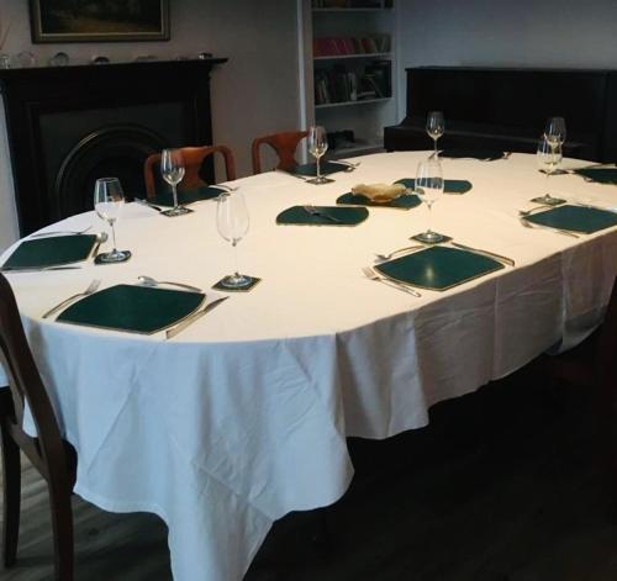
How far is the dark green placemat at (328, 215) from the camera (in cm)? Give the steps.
Edges: (276, 215), (368, 215)
Real span ≈ 29.1 cm
Span in pixels = 368 − 276 = 92 px
Focal length ≈ 730 px
Depth = focal length × real span ÷ span in pixels = 730 × 29.1 ÷ 92 = 230.9 cm
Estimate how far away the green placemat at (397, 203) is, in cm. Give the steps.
Edges: (336, 200), (420, 201)
Real span ≈ 28.8 cm
Span in pixels = √((420 − 336)² + (201 − 200)²) = 84 px
Depth = focal length × real span ÷ span in pixels = 730 × 28.8 ÷ 84 = 250.3 cm
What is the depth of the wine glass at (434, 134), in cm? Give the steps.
Edges: (435, 111), (435, 157)
Real span ≈ 20.8 cm
Span in pixels = 157 − 111 = 46 px
Depth = focal length × real span ÷ span in pixels = 730 × 20.8 ÷ 46 = 330.1 cm
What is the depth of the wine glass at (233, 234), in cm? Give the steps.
Edges: (233, 189), (233, 290)
Real span ≈ 24.4 cm
Span in pixels = 290 − 189 = 101 px
Depth = focal length × real span ÷ span in pixels = 730 × 24.4 ÷ 101 = 176.4 cm
